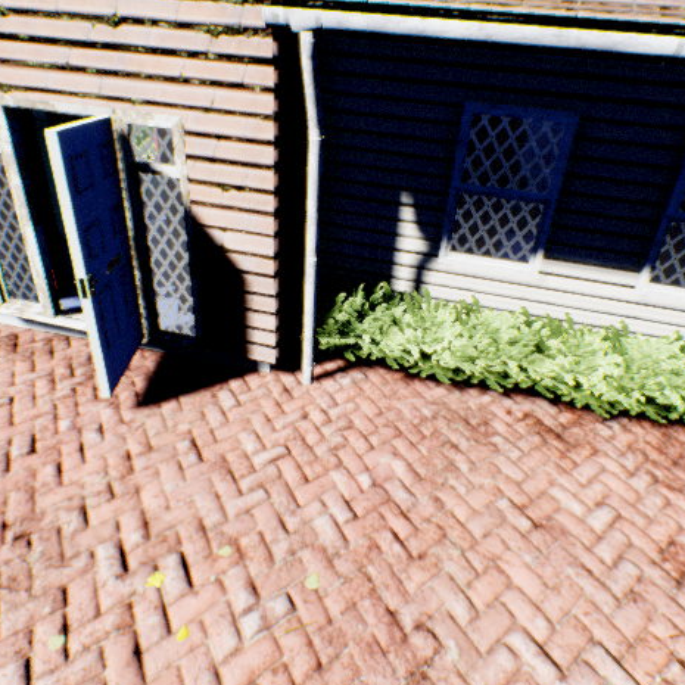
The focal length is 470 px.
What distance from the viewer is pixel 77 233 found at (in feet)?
11.6

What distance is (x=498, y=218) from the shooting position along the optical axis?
16.4ft

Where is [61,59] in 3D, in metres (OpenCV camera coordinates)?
(-2.34, -2.38, 3.95)

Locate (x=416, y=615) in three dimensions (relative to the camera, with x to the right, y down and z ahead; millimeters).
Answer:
(458, 1646, 2941)

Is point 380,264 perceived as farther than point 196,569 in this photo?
Yes

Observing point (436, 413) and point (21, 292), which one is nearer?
point (436, 413)

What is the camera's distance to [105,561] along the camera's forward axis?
3203 mm

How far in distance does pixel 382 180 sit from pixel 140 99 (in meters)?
2.30

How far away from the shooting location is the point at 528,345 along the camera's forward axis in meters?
4.67

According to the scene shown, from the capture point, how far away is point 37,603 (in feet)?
9.75

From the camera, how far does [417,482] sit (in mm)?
3839

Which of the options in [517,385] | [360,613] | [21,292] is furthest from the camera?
[21,292]

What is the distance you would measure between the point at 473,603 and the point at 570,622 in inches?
23.2

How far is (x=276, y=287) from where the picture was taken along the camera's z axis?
449 cm

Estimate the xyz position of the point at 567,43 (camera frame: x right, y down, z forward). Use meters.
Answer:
(1.38, -1.83, 2.71)

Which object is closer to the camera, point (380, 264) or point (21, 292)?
point (380, 264)

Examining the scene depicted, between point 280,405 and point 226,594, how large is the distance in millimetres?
1848

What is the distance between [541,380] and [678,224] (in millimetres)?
2160

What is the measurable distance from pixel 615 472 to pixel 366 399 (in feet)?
7.53

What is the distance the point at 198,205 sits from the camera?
14.0ft

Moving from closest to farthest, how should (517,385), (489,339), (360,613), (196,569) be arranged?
(360,613)
(196,569)
(489,339)
(517,385)

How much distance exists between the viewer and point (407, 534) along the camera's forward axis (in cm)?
343

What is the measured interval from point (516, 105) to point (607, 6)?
140cm
